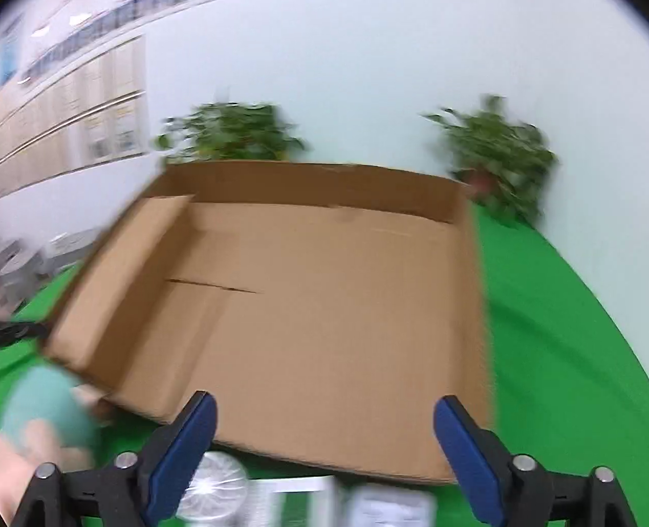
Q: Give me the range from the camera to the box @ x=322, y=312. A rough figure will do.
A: 38cm
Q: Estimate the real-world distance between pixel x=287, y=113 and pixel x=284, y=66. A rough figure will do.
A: 24cm
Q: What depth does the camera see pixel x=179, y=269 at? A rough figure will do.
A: 43cm
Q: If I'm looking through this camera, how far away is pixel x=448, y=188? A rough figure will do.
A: 47cm
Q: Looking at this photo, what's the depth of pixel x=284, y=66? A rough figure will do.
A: 124cm
